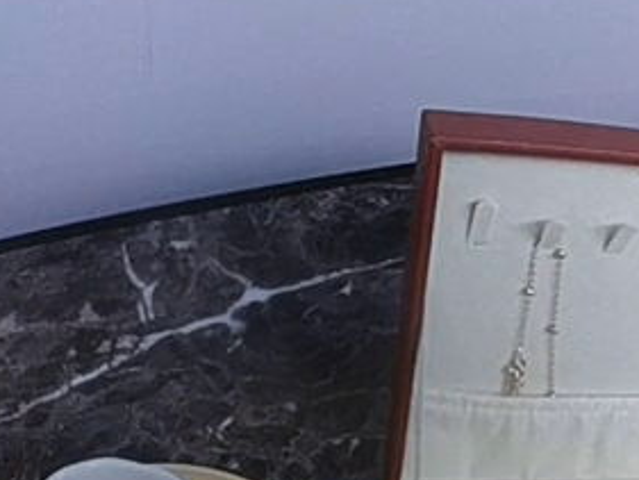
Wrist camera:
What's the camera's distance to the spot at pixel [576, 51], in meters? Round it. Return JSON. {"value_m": 0.58}
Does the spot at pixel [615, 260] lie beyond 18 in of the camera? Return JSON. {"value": false}
